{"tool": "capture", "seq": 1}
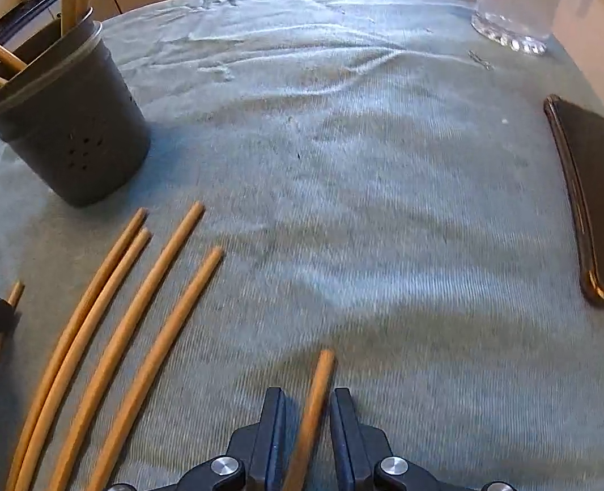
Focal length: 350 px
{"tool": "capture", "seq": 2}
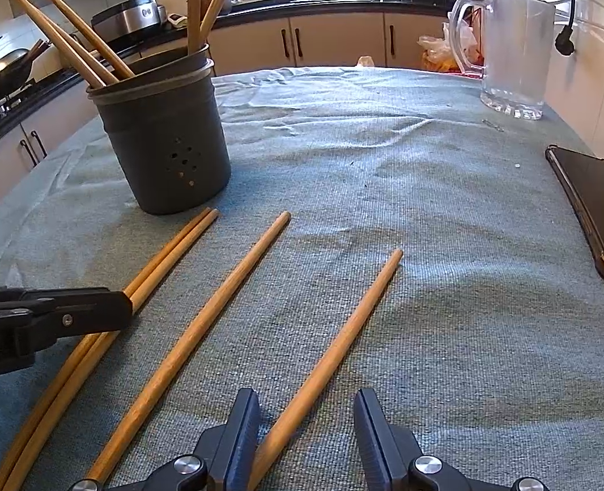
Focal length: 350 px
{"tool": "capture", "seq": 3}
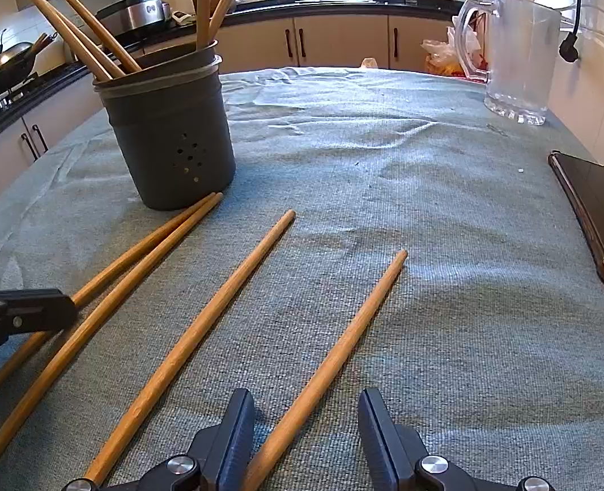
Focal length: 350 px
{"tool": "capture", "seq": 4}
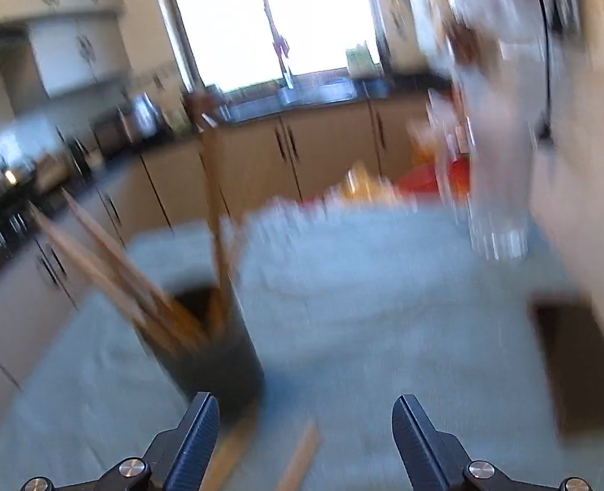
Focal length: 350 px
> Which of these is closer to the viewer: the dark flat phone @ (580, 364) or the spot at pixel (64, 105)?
The dark flat phone @ (580, 364)
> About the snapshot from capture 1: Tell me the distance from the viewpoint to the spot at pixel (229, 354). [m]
Approx. 0.131 metres
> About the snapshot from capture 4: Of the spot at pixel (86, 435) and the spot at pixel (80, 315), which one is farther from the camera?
The spot at pixel (80, 315)
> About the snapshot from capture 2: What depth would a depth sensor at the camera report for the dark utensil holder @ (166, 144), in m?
Approx. 0.194 metres
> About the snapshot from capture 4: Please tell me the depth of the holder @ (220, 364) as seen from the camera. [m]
Approx. 0.234 metres
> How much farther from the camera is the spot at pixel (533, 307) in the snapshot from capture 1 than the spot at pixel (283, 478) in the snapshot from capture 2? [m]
0.028 metres
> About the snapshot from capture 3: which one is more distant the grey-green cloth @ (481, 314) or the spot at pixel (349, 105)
The spot at pixel (349, 105)
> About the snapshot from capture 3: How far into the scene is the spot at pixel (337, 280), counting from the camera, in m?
Approx. 0.165 metres
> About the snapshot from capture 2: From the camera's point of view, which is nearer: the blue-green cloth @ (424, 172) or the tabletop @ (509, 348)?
The tabletop
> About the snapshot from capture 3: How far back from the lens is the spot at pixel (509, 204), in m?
Approx. 0.204 metres
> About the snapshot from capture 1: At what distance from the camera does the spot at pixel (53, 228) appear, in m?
Approx. 0.183 metres
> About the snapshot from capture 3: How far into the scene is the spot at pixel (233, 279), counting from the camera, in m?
Approx. 0.165 metres
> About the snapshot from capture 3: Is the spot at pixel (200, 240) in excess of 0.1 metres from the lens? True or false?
True
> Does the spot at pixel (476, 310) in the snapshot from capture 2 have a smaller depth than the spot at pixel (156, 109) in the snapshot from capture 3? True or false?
True
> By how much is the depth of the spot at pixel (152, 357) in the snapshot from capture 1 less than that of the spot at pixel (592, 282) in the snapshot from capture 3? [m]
0.021 metres
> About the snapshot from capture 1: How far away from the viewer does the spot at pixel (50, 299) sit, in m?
Approx. 0.156 metres
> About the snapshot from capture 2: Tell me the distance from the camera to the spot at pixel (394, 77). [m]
Approx. 0.421 metres
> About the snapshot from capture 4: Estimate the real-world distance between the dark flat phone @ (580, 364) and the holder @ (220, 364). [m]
Approx. 0.302 metres
